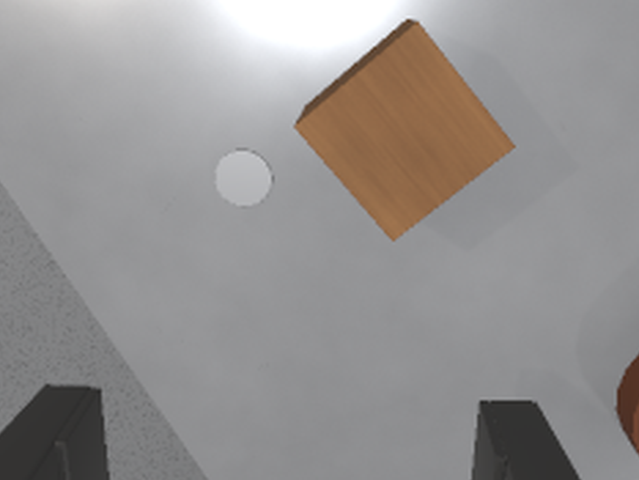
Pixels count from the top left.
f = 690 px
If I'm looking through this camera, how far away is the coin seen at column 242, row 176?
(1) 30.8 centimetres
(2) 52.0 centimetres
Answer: 1
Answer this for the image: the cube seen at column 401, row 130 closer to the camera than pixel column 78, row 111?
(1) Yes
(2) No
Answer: 1
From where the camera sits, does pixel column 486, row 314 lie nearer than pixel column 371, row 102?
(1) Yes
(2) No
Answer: 2
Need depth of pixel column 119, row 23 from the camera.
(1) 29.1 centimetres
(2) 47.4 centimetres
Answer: 1
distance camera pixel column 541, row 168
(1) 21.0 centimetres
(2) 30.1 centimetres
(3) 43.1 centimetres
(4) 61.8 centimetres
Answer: 2
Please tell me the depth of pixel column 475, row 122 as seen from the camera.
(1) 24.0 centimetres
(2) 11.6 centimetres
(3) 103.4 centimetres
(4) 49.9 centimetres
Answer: 1
